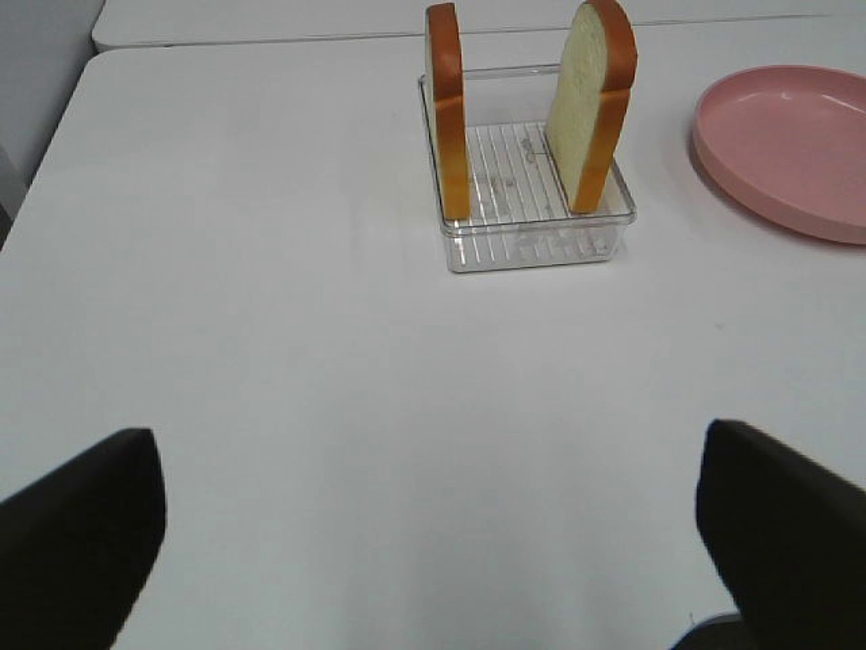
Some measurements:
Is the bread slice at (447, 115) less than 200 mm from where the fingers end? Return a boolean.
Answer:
false
